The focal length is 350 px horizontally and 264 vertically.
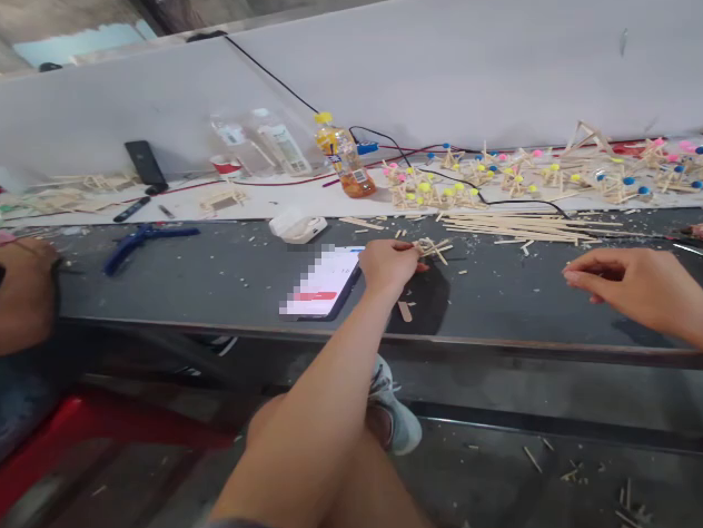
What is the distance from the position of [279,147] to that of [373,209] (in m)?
0.37

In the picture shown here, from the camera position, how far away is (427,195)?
2.023ft

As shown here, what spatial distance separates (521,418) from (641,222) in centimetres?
55.7

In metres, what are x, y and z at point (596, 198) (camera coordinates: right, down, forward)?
(0.399, -0.137, 0.492)

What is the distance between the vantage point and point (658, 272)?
232mm

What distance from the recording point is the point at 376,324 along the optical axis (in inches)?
15.60

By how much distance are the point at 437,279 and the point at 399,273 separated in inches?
3.36

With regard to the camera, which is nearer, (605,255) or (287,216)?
(605,255)

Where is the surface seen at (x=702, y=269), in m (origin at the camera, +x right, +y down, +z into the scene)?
(0.413, 0.016, 0.340)

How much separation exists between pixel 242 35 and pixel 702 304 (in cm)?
97.7

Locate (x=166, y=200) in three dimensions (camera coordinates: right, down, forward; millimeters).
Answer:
(-480, -240, 1098)

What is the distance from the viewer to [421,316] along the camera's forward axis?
44.9 centimetres

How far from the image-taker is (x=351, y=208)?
2.376ft

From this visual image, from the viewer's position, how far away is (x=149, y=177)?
52.51 inches

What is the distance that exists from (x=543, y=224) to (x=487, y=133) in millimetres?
398

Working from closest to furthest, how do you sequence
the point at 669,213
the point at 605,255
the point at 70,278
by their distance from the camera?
the point at 605,255
the point at 669,213
the point at 70,278

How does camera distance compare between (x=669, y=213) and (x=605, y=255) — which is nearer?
(x=605, y=255)

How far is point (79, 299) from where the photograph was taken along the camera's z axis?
0.79m

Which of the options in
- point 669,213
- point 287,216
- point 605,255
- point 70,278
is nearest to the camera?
point 605,255

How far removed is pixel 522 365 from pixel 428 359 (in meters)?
0.29

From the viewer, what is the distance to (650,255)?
0.797 ft

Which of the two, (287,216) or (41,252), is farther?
(41,252)

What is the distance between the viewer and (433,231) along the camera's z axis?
1.892ft
